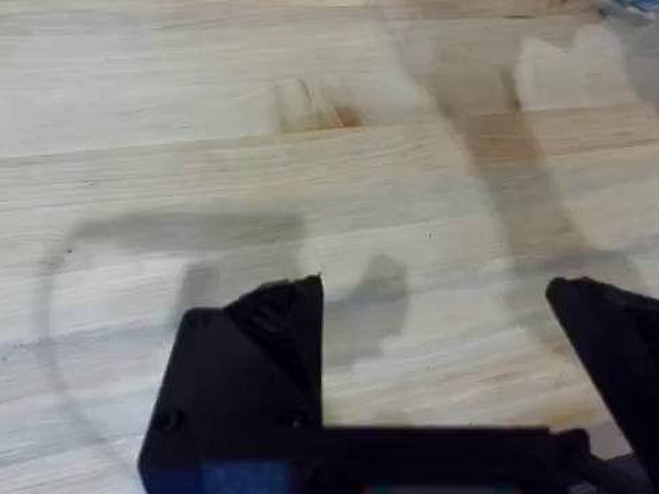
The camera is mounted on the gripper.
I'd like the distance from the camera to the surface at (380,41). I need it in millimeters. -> Roughly 451 millimeters.
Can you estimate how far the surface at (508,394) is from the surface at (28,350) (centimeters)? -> Roughly 42.0 centimeters.
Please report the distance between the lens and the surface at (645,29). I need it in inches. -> Roughly 20.6 inches.
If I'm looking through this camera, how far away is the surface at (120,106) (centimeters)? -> Roughly 39.5 centimeters.
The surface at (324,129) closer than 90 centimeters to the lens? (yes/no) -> Yes.
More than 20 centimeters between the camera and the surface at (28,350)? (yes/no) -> Yes.
